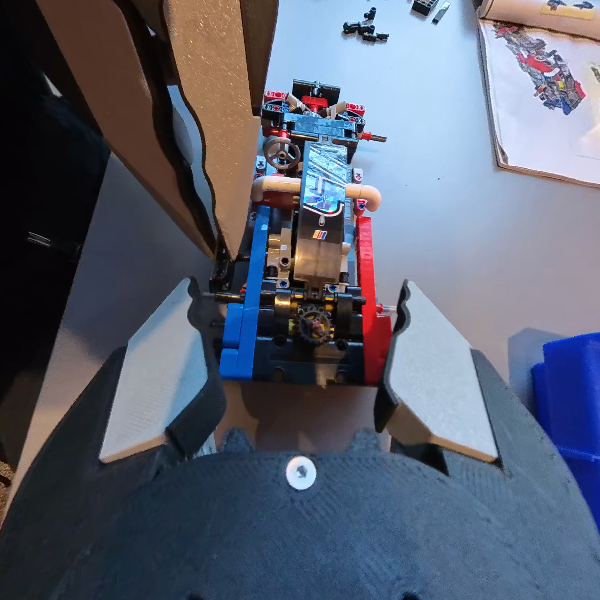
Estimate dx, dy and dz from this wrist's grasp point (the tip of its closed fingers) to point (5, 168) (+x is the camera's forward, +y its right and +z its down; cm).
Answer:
(3.9, -22.4, -8.6)

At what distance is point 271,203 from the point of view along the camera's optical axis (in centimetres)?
15.5

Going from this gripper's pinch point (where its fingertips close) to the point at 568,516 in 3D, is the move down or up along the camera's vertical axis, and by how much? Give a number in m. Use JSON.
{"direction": "down", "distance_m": 0.055}

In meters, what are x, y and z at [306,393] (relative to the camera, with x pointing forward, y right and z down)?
(0.167, 0.004, 0.062)

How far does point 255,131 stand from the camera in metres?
0.10

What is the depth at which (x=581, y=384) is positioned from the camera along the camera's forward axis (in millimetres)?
140

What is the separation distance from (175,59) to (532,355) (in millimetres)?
273

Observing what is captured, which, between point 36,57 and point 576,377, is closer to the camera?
point 36,57

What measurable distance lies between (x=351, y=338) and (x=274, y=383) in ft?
0.21

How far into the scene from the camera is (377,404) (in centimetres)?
7.8

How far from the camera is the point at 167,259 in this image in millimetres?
186

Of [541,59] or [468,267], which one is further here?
[541,59]

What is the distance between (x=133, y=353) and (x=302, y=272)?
7.8 centimetres

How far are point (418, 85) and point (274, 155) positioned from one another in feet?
0.76

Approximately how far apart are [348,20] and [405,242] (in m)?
0.30

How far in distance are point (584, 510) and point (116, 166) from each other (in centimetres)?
29.9

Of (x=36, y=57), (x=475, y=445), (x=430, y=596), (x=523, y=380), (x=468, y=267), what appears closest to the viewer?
(x=430, y=596)

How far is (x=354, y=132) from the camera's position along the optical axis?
6.88 inches

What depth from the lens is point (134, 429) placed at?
6.1 centimetres

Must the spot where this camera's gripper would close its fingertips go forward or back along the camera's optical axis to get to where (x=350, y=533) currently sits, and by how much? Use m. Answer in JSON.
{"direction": "back", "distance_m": 0.110}

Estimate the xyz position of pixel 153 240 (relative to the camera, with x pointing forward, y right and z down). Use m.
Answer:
(0.189, -0.110, -0.045)

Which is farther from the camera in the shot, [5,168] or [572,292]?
[572,292]

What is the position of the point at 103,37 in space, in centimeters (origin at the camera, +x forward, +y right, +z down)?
(8.3, -6.5, -8.6)

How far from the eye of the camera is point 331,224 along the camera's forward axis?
13.0cm

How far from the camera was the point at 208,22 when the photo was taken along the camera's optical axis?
0.271 feet

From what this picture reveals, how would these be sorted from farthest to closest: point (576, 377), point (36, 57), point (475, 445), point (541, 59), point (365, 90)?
point (541, 59) → point (365, 90) → point (576, 377) → point (36, 57) → point (475, 445)

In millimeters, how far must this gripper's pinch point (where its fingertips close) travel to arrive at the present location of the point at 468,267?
153
